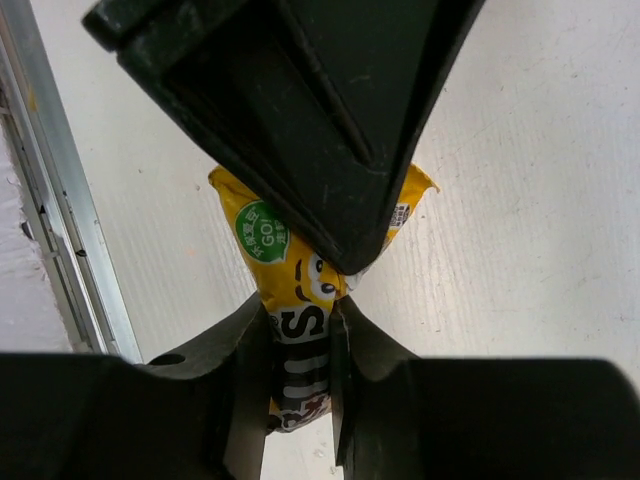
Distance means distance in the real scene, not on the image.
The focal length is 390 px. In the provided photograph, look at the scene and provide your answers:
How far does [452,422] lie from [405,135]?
7.2cm

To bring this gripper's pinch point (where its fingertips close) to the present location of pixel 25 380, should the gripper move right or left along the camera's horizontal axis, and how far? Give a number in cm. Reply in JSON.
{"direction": "left", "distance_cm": 1.9}

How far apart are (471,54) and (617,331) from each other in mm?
183

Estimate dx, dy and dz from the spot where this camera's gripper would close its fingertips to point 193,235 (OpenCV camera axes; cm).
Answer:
(-7.2, -2.3, 9.4)

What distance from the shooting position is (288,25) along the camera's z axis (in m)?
0.063

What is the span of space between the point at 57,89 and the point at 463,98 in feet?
0.802

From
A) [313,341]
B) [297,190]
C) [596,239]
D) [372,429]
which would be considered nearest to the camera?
[372,429]

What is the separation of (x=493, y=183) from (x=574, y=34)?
88 millimetres

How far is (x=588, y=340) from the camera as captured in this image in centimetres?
23.3

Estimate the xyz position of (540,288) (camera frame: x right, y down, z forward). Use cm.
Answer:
(13.1, 2.5, 23.0)

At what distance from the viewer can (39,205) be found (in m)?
0.252

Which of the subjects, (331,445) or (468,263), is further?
(331,445)

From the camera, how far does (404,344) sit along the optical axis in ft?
0.795

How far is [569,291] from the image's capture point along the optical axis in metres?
0.229

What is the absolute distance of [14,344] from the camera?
0.857 ft

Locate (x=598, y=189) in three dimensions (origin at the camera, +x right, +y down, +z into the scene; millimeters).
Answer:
(158, -32, 219)

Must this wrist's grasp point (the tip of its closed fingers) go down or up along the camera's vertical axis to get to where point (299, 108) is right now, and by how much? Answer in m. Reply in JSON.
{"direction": "up", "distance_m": 0.043}

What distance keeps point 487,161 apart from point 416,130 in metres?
0.153

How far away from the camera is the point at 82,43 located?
230mm

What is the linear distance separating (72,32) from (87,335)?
0.190 m

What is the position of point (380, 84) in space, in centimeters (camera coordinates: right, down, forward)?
(1.2, -3.3, 7.9)

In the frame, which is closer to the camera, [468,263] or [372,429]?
[372,429]

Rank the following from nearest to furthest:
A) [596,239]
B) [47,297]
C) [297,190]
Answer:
[297,190] → [596,239] → [47,297]

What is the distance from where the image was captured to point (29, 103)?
24.6 cm

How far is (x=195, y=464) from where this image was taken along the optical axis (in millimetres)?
63

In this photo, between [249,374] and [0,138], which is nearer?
[249,374]

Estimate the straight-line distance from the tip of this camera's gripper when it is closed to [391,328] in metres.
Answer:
0.110
